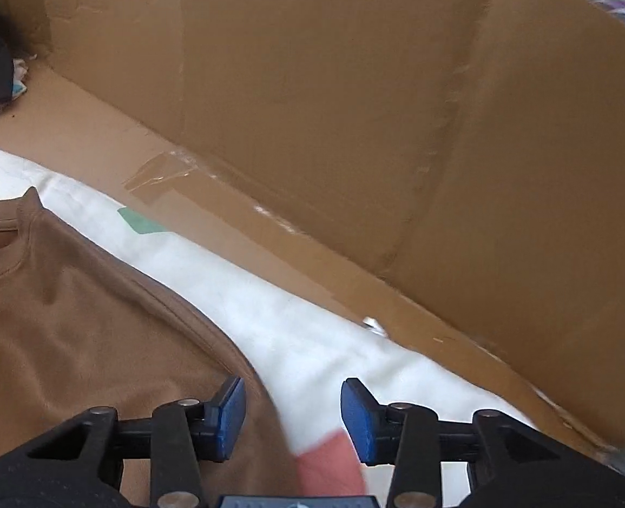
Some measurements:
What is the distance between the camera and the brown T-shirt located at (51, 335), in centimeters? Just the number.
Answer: 17
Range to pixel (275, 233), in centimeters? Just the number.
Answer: 28
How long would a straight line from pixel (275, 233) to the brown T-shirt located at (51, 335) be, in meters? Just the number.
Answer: 0.16
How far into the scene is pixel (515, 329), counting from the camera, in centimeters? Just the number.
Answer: 21
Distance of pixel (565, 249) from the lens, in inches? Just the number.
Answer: 6
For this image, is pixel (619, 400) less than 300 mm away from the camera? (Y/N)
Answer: Y
